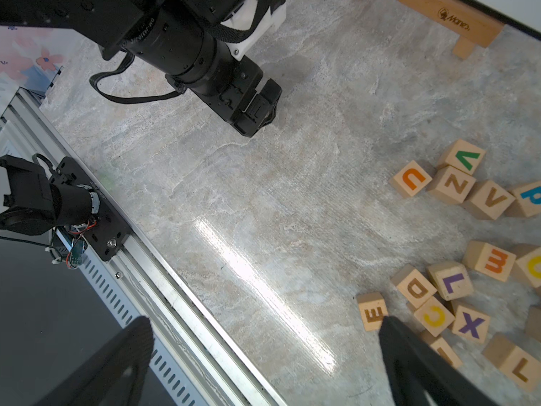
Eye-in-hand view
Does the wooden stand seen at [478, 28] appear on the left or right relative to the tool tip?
Looks like right.

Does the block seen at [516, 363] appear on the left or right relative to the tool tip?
Looks like right.

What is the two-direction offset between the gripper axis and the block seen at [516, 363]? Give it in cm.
Aligning the claw with the block seen at [516, 363] in the gripper's frame takes 24.5 cm to the right and 16.2 cm down.

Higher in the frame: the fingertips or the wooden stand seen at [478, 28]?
The wooden stand seen at [478, 28] is higher in the frame.

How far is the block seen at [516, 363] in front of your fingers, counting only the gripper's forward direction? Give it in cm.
8.2 cm in the pointing direction.

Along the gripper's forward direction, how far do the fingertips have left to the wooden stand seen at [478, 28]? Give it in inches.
The wooden stand seen at [478, 28] is 9.3 in ahead.

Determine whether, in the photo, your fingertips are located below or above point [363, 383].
The fingertips appear above point [363, 383] in the photo.

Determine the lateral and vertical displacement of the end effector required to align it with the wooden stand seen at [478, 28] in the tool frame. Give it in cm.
The alignment correction needed for the wooden stand seen at [478, 28] in the end effector's frame is 21.6 cm to the right and 11.9 cm up.

